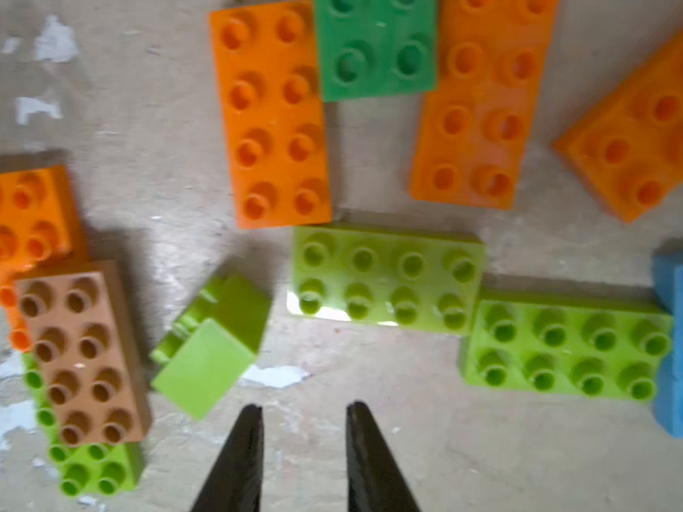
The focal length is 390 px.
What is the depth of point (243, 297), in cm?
13.7
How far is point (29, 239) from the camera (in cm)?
13.4
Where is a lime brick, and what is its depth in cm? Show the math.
Position in the image: (545, 343)
Endpoints: (561, 393), (570, 298)
Size in pixels = √((570 - 561)² + (393 - 298)²) = 95 px
Actual size ≈ 3.3 cm
Depth = focal length × actual size / size in pixels = 390 × 3.3 / 95 = 13.5 cm
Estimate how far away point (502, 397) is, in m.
0.152
